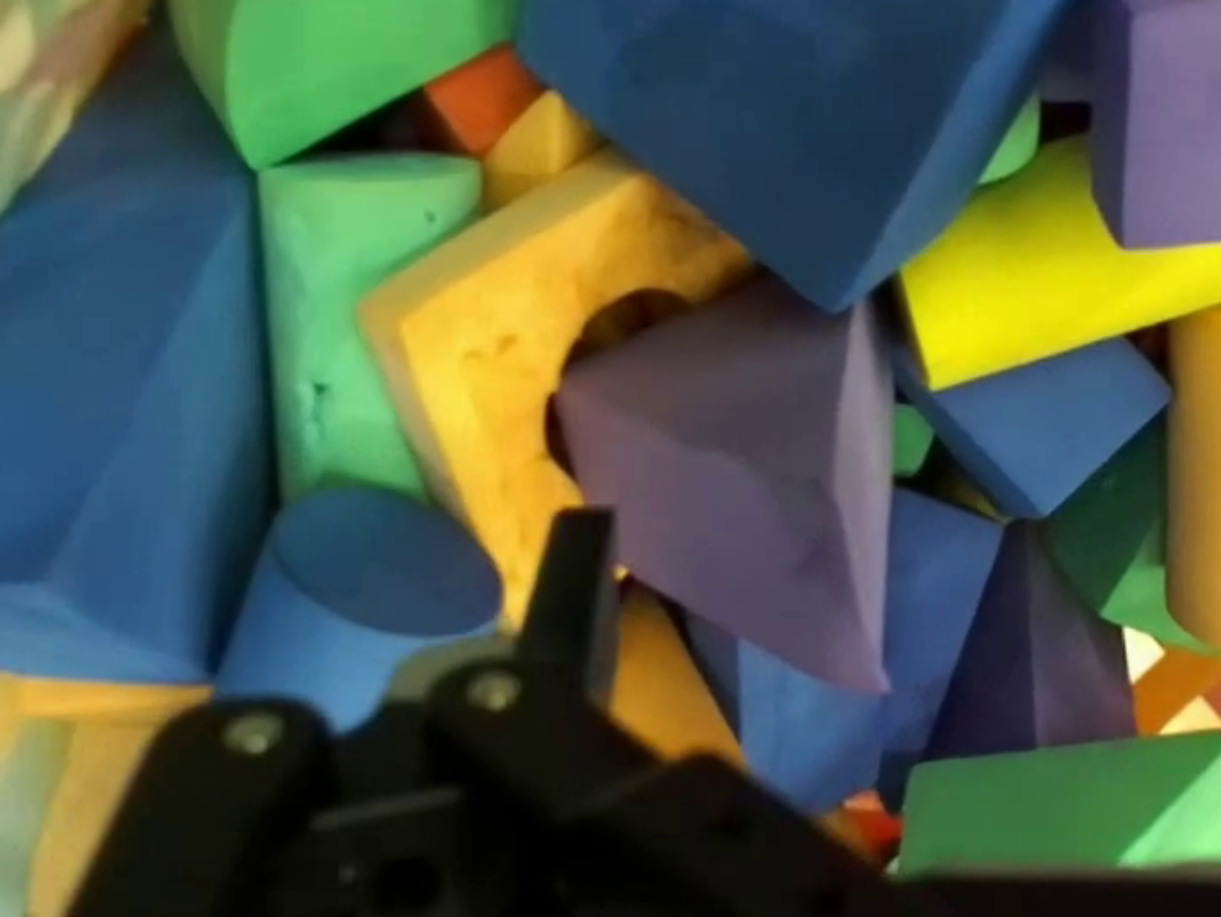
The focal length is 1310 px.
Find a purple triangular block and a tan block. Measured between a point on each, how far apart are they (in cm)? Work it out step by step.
Purple triangular block: pixel (737, 463), depth: about 18.6 cm
Tan block: pixel (488, 332), depth: about 20.9 cm
Difference in the image plane: about 4.5 cm
Depth difference = 20.9 - 18.6 = 2.3 cm
Total distance = sqrt(difference in the image plane^2 + depth difference^2) = sqrt(4.5^2 + 2.3^2) = 5.1 cm
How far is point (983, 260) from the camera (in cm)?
23.0
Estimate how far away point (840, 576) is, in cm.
17.7
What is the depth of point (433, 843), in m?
0.111
